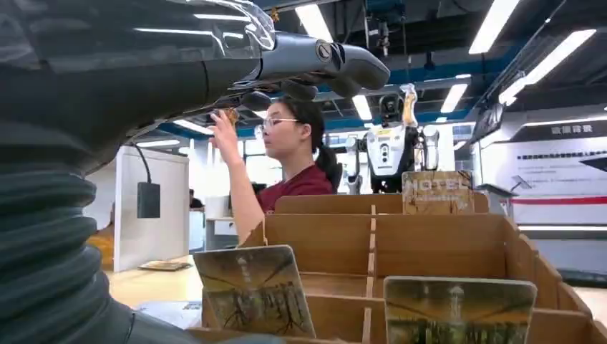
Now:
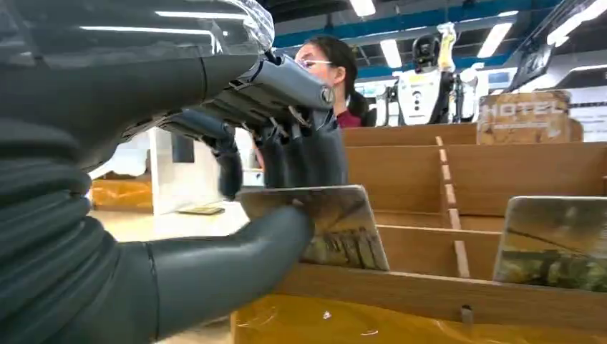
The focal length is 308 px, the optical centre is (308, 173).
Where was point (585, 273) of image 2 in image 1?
[451, 337]
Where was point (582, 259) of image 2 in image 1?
[444, 325]
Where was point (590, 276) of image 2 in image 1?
[454, 339]
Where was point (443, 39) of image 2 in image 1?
[406, 97]
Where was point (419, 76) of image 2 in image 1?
[386, 130]
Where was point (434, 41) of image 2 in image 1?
[398, 99]
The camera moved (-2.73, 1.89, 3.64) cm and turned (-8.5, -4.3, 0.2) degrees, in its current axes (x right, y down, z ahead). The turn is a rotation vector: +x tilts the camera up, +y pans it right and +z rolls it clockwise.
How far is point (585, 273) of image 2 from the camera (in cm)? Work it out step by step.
In image 1: (451, 337)
Lens distortion: small
Corrected for the turn = (451, 337) rotated by (8.5, 4.3, -0.2) degrees = (470, 287)
Disparity in x = 470 − 585 = -115 px
Pixels from centre = 470 − 308 = 162 px
Depth = (focal length × move right − pixels from centre × move ahead) / disparity = (308 × (-2.73) − 162 × 3.64) / (-115) = (-840.84 − 589.68) / (-115) = -1430.52 / (-115) = 12.4 cm
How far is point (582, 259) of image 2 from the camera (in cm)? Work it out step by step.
In image 1: (444, 325)
Lens distortion: small
Corrected for the turn = (444, 325) rotated by (8.5, 4.3, -0.2) degrees = (464, 275)
Disparity in x = 464 − 582 = -118 px
Pixels from centre = 464 − 308 = 156 px
Depth = (focal length × move right − pixels from centre × move ahead) / disparity = (308 × (-2.73) − 156 × 3.64) / (-118) = (-840.84 − 567.84) / (-118) = -1408.68 / (-118) = 11.9 cm
